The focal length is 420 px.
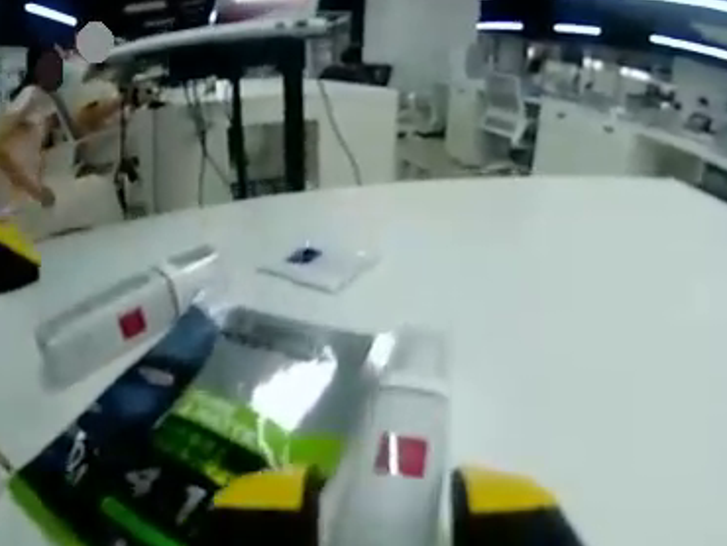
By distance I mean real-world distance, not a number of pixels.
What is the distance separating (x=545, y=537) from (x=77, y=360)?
8.58 inches

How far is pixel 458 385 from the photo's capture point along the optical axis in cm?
18.5

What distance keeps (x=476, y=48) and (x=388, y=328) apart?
397.4 centimetres

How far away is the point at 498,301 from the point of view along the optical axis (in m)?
0.250

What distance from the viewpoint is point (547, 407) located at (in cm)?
17.0

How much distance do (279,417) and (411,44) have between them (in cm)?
472.9

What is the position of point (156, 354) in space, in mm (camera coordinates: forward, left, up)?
(194, 109, -41)

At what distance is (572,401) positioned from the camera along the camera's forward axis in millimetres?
173

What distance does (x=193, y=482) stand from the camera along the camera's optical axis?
0.132 metres

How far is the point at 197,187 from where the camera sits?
164.1cm

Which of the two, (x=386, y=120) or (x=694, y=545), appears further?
(x=386, y=120)

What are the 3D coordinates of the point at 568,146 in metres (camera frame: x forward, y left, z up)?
(2.434, -1.362, 0.869)

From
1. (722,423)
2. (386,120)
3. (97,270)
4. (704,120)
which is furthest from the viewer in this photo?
(704,120)

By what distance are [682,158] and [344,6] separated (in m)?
4.312

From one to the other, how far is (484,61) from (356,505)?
4.075 metres

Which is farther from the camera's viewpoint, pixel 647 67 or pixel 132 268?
pixel 647 67

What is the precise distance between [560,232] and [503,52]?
567.3 centimetres

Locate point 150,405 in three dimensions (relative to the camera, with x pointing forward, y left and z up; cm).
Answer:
(16.3, 9.8, -5.9)

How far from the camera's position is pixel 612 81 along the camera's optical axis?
4218 mm

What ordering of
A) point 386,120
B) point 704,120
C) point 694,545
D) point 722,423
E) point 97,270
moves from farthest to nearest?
point 704,120 → point 386,120 → point 97,270 → point 722,423 → point 694,545

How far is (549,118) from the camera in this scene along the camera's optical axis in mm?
2547

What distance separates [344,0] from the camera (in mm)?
4485
